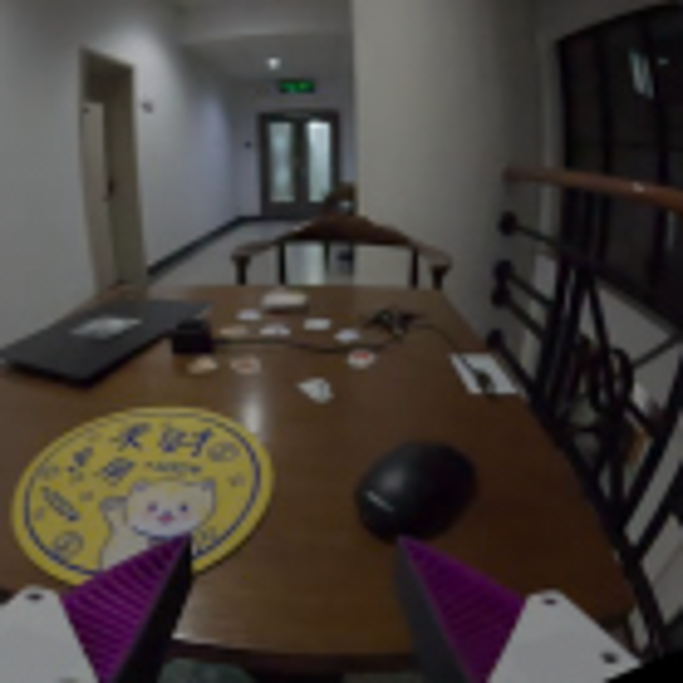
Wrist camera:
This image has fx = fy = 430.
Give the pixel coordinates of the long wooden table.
(307, 528)
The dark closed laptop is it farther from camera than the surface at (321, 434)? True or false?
true
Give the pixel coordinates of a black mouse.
(415, 483)
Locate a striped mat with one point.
not in this picture
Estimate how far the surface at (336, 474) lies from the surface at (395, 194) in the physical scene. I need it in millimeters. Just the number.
1563
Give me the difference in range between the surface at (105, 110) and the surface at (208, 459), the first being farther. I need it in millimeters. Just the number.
2705
